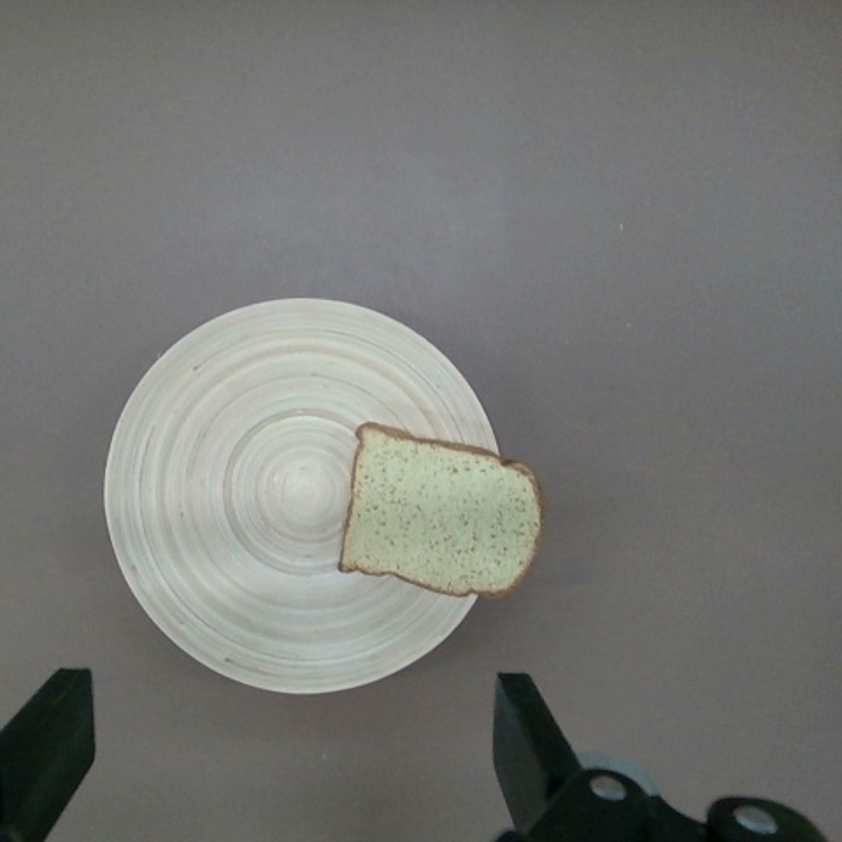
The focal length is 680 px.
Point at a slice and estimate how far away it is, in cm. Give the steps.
Position in the image: (442, 514)
Endpoints: (351, 495), (537, 538)
Apparent size = √((537 − 351)² + (538 − 495)²) = 191 px
Real size ≈ 13.9 cm
Distance from the camera = focal length × real size / apparent size = 680 × 13.9 / 191 = 49.5 cm
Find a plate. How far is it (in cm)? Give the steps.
Position in the image: (230, 527)
Endpoints: (266, 688), (323, 300)
Apparent size = √((323 − 266)² + (688 − 300)²) = 392 px
Real size ≈ 30.1 cm
Distance from the camera = focal length × real size / apparent size = 680 × 30.1 / 392 = 52.2 cm
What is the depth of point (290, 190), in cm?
52.1
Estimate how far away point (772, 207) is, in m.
0.513
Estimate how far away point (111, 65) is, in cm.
51.3
